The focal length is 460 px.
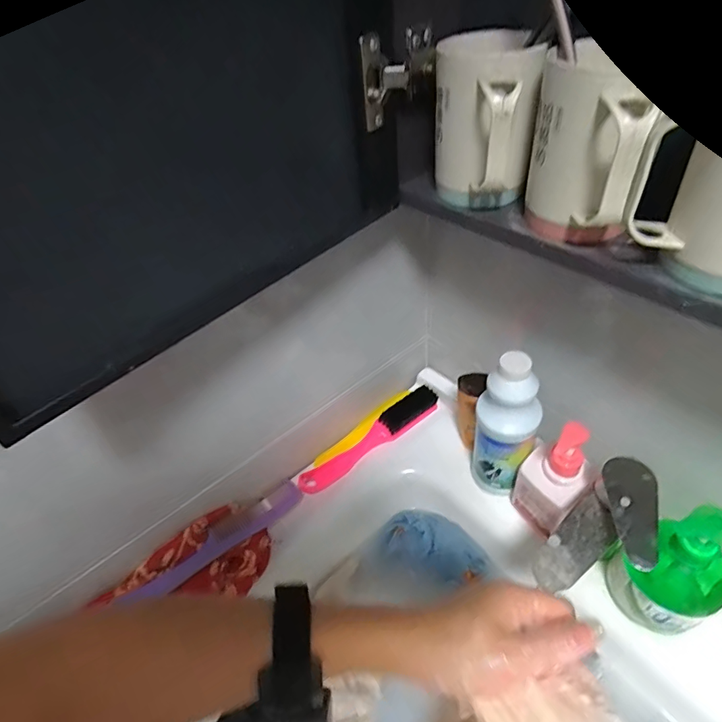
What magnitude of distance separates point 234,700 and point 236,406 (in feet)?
0.883

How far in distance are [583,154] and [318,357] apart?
1.115 ft

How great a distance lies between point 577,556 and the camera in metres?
0.389

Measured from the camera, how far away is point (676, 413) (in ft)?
1.666

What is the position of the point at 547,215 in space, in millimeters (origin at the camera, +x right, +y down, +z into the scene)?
(132, -103, 323)

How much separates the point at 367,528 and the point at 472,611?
31.1 cm

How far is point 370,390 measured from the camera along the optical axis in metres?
0.623

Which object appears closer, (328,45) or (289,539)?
(328,45)

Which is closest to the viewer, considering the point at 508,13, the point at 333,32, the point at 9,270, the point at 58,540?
the point at 9,270

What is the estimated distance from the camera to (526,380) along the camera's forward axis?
0.433 meters

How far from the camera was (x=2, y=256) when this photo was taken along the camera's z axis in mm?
221

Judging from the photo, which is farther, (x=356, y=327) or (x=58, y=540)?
(x=356, y=327)

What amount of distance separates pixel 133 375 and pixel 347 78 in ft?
0.912

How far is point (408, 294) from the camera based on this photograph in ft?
1.879

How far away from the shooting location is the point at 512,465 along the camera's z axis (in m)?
0.500

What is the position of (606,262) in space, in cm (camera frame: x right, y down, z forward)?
(16.5, -6.6, 30.8)

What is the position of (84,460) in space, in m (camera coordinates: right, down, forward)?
(-0.238, 0.086, 0.394)

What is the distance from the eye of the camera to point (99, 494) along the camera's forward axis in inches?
16.75

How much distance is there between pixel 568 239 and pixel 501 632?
25.9 cm

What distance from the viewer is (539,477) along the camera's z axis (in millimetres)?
469

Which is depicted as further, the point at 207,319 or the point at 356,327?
the point at 356,327

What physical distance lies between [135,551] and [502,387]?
16.35 inches

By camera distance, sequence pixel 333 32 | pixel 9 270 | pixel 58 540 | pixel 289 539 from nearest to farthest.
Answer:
pixel 9 270 → pixel 333 32 → pixel 58 540 → pixel 289 539
